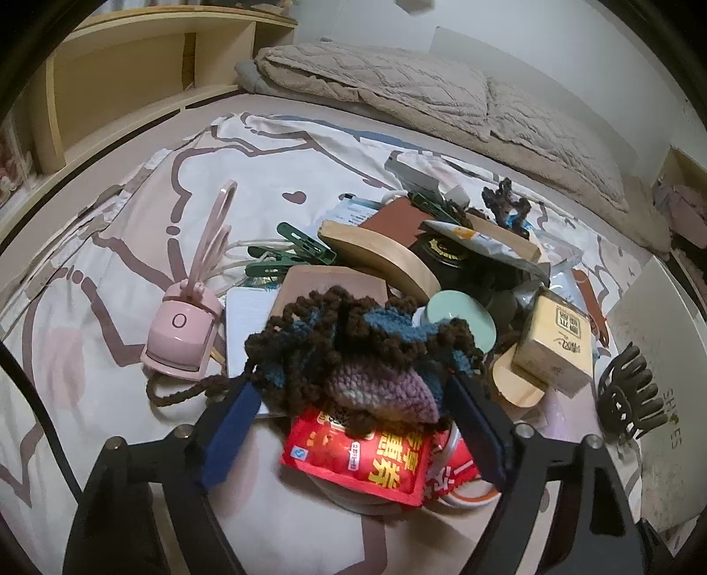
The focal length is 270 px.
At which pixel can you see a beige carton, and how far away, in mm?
(556, 340), 128 mm

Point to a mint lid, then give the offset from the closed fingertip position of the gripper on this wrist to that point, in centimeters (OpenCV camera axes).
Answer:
(471, 311), offset (7.8, -2.9, 3.2)

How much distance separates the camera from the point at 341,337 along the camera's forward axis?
110mm

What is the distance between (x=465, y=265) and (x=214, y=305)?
6.47 inches

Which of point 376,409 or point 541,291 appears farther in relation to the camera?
point 541,291

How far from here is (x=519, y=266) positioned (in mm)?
155

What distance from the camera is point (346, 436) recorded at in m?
0.105

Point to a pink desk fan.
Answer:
(181, 335)

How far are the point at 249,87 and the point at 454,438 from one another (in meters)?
0.948

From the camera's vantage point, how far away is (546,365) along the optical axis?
12.8 cm

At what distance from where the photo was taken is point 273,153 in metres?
0.310

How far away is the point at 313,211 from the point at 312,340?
18.6cm

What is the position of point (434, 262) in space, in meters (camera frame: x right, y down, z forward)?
(0.056, -0.028, 0.177)

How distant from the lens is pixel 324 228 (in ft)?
0.620

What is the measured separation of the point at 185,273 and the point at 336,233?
0.111m

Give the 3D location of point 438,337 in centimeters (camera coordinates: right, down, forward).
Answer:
(3.5, 1.4, 10.5)

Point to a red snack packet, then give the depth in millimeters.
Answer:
[358,450], 101 millimeters

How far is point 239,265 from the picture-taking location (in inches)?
6.91

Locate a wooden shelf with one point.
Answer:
[132, 79]

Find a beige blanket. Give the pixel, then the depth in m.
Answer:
(397, 79), 0.573 m

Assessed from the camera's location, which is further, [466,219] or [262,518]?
[466,219]

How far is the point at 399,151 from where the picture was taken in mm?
377

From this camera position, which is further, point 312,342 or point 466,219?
point 466,219
